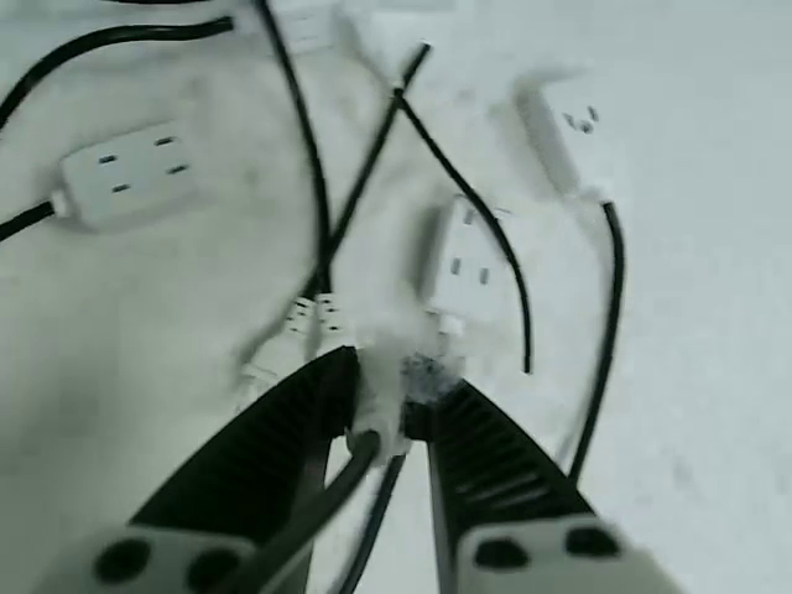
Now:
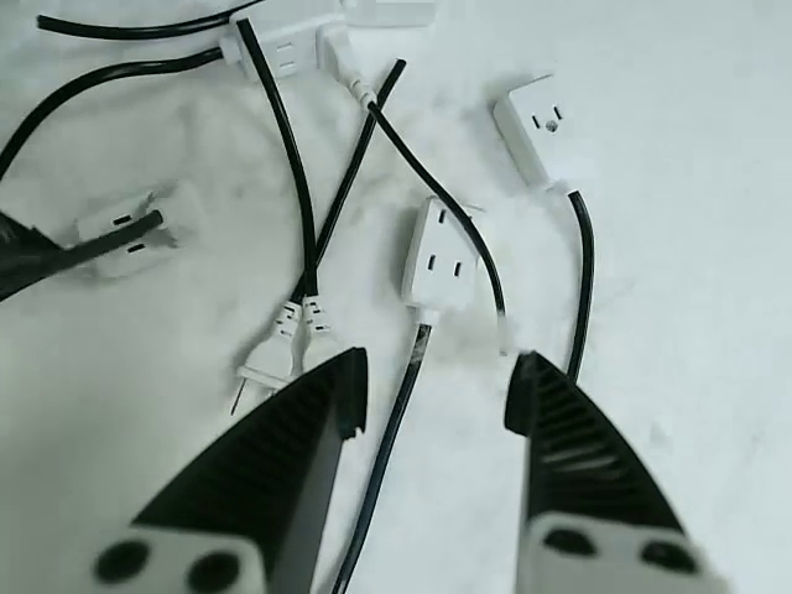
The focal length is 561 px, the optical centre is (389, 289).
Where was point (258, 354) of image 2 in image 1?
[265, 351]
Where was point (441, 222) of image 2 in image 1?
[467, 223]
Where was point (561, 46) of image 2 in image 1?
[596, 44]
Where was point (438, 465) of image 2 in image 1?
hidden
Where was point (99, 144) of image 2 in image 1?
[99, 113]
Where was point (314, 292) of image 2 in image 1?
[329, 289]
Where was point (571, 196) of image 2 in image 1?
[605, 206]
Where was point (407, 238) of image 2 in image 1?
[429, 236]
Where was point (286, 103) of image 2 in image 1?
[304, 80]
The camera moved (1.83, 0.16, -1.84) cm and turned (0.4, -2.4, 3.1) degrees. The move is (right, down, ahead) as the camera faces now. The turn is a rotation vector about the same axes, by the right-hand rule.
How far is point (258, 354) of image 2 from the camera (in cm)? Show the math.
In image 1: (265, 351)
Lens distortion: small
Without the rotation = (265, 351) rotated by (-0.4, 2.4, -3.1) degrees = (293, 360)
Shift in x = 293 - 258 = 35 px
Pixels from centre = 293 - 389 = -96 px
Depth = (focal length × move right - pixels from centre × move ahead) / shift = (561 × 1.83 - (-96) × (-1.84)) / 35 = (1026.63 - 176.64) / 35 = 849.99 / 35 = 24.3 cm
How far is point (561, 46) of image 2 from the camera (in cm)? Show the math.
In image 1: (596, 44)
Lens distortion: small
Without the rotation = (596, 44) rotated by (-0.4, 2.4, -3.1) degrees = (609, 33)
Shift in x = 609 - 561 = 48 px
Pixels from centre = 609 - 389 = 220 px
Depth = (focal length × move right - pixels from centre × move ahead) / shift = (561 × 1.83 - 220 × (-1.84)) / 48 = (1026.63 - (-404.8)) / 48 = 1431.43 / 48 = 29.8 cm
